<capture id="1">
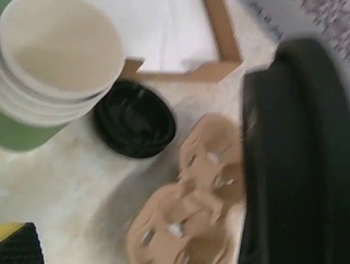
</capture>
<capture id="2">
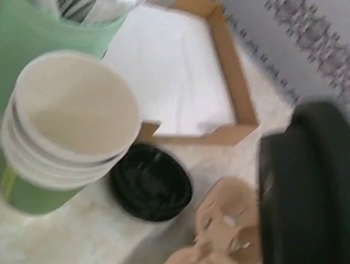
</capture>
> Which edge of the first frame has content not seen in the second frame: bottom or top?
bottom
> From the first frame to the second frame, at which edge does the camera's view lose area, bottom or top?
bottom
